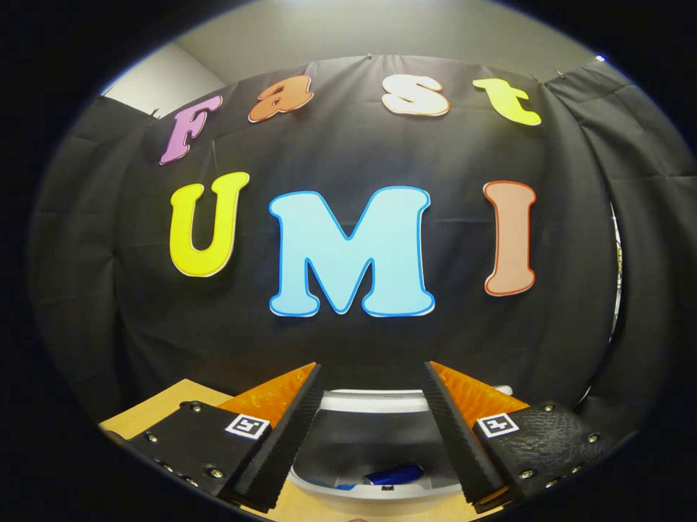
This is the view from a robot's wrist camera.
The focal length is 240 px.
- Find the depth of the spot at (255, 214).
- 50.2 centimetres
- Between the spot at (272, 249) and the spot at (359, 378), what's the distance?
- 39.0 centimetres
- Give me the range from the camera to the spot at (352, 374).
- 47.7 centimetres
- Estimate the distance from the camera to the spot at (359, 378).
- 47.5 centimetres
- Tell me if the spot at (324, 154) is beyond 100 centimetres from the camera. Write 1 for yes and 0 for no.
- 0
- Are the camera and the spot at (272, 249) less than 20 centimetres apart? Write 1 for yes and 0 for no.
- 0
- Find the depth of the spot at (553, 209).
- 39.8 centimetres
